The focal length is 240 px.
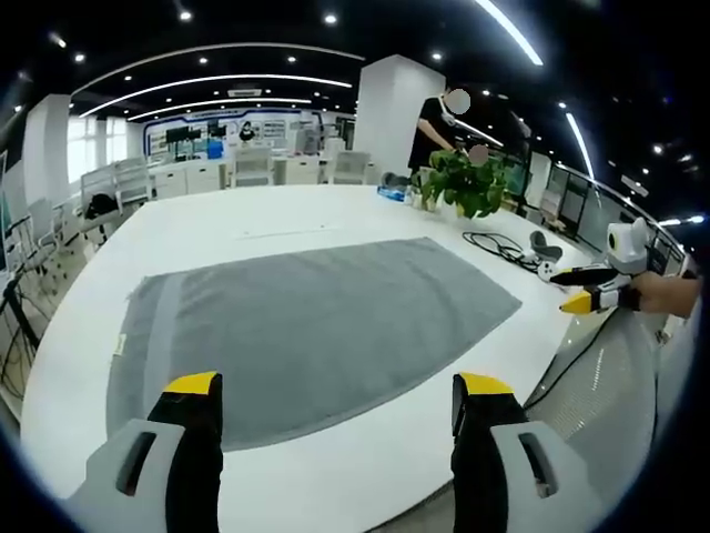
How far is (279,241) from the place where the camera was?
0.527m

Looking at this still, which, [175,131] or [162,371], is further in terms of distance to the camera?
[175,131]

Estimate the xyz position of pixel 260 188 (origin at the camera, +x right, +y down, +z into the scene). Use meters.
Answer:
(-0.412, -0.383, 1.010)

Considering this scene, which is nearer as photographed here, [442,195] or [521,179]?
[442,195]

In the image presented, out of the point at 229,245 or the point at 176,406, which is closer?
the point at 176,406

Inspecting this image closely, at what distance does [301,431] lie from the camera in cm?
18.3

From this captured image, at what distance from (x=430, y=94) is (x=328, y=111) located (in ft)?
12.519

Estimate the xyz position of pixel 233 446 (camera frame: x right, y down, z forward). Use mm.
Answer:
(-105, 163, 152)

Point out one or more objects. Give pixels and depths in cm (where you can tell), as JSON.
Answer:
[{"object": "potted plant", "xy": [466, 184], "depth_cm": 70.7}, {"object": "white table", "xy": [221, 228], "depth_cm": 56.4}, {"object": "person", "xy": [438, 122], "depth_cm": 143.4}, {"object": "black cable", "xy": [494, 244]}, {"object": "grey towel", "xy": [322, 328], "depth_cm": 31.1}]

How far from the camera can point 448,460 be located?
15.9 centimetres

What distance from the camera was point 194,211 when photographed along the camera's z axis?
0.678 metres

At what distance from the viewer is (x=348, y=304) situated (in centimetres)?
36.2

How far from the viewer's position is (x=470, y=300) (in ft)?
1.333

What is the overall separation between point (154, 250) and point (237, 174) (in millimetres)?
2352

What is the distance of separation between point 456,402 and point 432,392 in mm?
170

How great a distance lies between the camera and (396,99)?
2698 mm

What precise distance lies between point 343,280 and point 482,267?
0.380 metres

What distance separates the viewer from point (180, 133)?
373.7 centimetres
